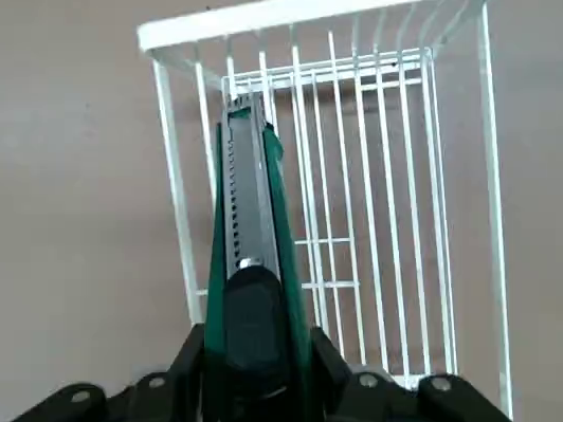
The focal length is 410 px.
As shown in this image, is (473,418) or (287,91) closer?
(473,418)

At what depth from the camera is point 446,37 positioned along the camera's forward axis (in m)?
0.286

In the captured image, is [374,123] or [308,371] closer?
[308,371]

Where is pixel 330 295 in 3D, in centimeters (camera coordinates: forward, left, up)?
(39.2, -4.7, -8.0)

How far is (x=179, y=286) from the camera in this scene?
417 millimetres

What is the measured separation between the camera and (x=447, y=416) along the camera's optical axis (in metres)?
0.093

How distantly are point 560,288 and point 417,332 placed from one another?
0.130 metres

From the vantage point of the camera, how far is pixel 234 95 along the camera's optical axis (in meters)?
0.300

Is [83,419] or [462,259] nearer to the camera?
[83,419]

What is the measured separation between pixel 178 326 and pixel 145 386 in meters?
0.330

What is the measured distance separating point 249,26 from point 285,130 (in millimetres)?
181

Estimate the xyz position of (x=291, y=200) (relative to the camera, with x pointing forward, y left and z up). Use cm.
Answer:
(38.2, -0.9, 1.0)

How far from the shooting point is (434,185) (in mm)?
356

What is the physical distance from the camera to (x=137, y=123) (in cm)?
40.1

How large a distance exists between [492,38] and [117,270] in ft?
1.361

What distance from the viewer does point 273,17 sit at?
0.637ft

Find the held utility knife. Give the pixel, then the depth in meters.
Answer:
[254,290], 0.128 meters

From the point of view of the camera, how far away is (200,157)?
39.5 cm
